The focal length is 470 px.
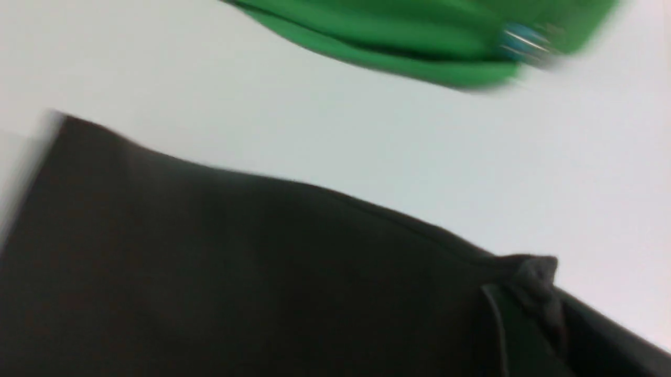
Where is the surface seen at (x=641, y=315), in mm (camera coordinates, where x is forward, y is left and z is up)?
(329, -205, -82)

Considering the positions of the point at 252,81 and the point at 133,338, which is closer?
the point at 133,338

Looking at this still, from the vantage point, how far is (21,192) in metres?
0.28

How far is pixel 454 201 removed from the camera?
1.090ft

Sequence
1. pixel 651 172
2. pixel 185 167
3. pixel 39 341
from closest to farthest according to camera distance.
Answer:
pixel 39 341, pixel 185 167, pixel 651 172

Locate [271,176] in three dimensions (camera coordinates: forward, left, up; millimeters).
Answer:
(313, 49, 14)

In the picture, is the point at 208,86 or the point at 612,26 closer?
the point at 208,86

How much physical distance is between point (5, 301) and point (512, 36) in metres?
0.37

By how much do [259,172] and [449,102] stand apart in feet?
0.50

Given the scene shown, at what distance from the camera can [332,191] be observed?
30.9 centimetres

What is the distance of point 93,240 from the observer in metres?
0.28

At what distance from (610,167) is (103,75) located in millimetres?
369

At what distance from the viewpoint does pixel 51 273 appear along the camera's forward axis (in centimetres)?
26.6

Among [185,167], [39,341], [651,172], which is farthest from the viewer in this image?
[651,172]

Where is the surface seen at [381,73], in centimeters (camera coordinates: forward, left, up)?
(35.5, -2.7, 9.3)

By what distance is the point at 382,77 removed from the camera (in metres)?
0.35

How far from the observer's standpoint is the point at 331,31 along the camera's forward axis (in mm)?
355

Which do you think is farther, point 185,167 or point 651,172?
point 651,172

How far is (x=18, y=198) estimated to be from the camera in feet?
0.92

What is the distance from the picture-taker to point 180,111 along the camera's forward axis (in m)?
0.32

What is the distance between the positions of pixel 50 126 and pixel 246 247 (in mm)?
146

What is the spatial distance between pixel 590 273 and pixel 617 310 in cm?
3.0

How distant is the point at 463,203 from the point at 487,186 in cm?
2.4
